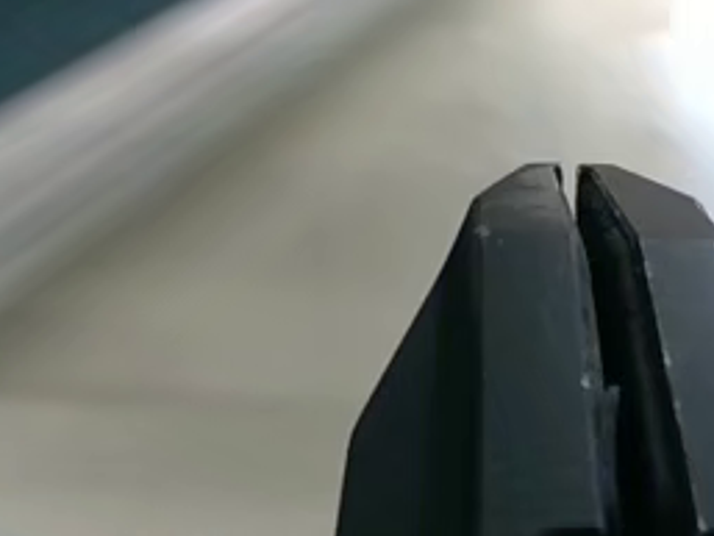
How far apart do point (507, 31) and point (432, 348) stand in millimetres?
234

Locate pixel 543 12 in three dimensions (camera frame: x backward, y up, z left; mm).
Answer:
(-305, 73, -53)

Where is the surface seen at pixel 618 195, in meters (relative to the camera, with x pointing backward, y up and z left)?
(-0.082, 0.005, -0.020)

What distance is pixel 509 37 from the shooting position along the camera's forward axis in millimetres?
292

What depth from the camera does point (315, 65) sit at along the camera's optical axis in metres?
0.260

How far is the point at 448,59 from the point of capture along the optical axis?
0.277 metres

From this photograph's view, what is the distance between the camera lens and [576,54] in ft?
0.962

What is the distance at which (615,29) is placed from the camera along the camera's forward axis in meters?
0.306

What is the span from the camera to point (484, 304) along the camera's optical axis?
70 mm

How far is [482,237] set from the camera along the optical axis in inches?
3.01

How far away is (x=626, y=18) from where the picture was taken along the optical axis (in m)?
0.312

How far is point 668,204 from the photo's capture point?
81mm

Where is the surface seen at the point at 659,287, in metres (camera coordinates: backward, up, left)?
(-0.070, -0.001, -0.020)
